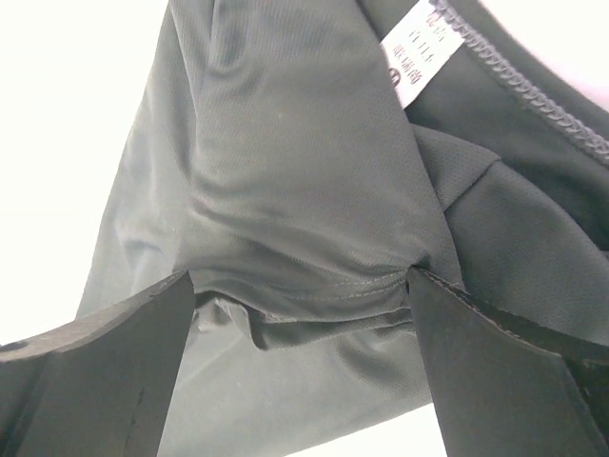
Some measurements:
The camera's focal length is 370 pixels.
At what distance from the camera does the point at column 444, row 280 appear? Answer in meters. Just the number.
0.135
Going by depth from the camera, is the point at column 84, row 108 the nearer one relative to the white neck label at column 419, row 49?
No.
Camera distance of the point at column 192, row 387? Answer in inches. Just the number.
10.2
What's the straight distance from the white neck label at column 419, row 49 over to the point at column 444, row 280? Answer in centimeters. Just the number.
8.2
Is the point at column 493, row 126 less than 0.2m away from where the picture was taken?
Yes.
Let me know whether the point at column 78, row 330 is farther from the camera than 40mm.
Yes.
